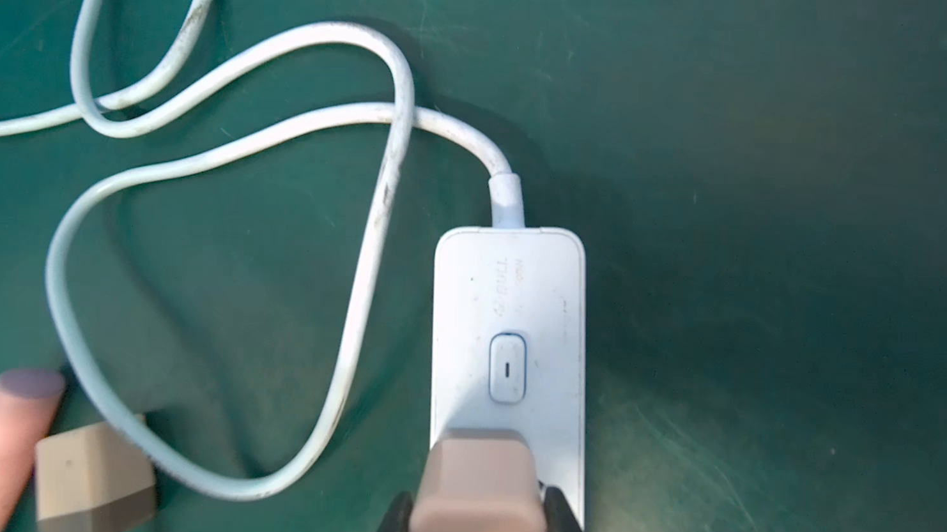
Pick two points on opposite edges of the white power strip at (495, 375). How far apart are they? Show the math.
True span ≈ 4.0 cm
Opposite edges: (432, 375), (584, 376)
Span in pixels = √((584 - 432)² + (376 - 375)²) = 152 px
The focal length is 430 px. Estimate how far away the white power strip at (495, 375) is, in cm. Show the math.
Depth = focal length × true span / span in pixels = 430 × 4.0 / 152 = 11.3 cm
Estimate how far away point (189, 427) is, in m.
0.200
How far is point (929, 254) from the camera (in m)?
0.120
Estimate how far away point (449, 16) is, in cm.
16.9
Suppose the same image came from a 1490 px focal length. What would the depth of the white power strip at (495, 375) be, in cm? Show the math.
Depth = focal length × true span / span in pixels = 1490 × 4.0 / 152 = 39.2 cm
